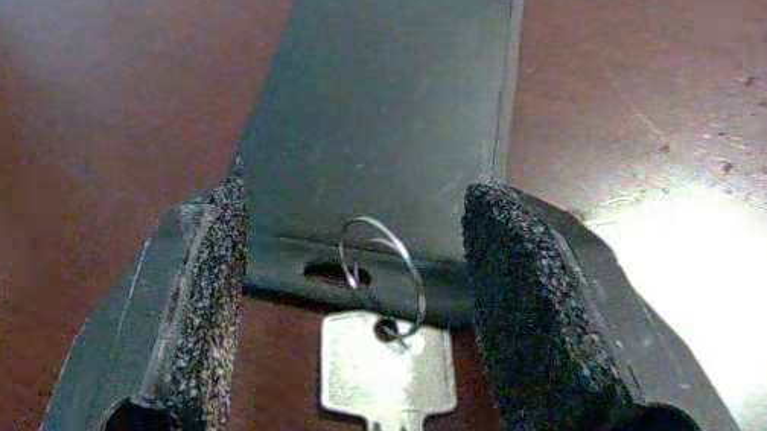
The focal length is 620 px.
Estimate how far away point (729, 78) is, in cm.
14.7
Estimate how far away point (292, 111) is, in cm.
15.6
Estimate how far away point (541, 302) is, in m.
0.077
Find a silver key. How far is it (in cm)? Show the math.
Position in the image: (385, 386)
Edge pixels: (323, 408), (455, 408)
Size in the image = 455 − 323 = 132 px
Real size ≈ 2.3 cm
Depth = focal length × real size ÷ size in the image = 620 × 2.3 ÷ 132 = 10.8 cm
